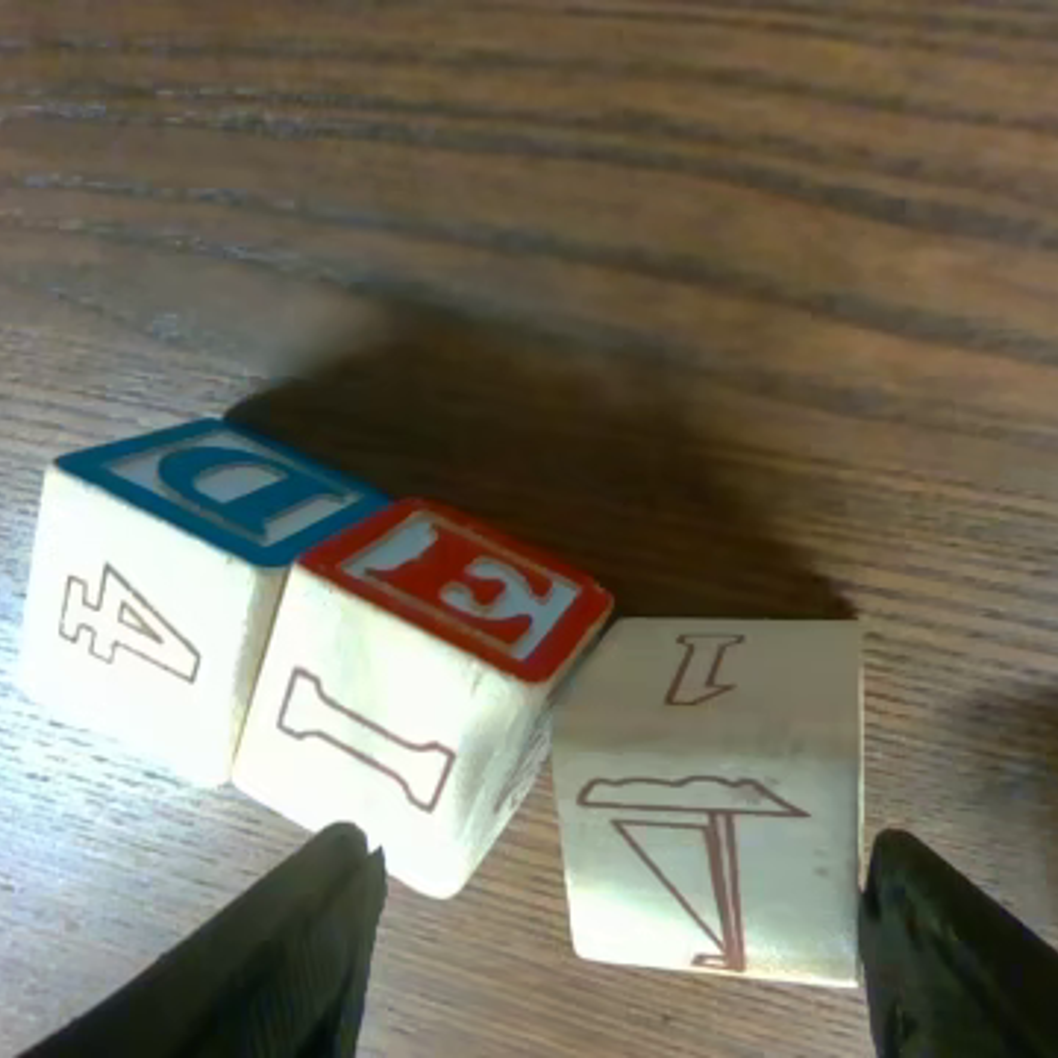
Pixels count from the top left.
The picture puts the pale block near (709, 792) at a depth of 4 in.
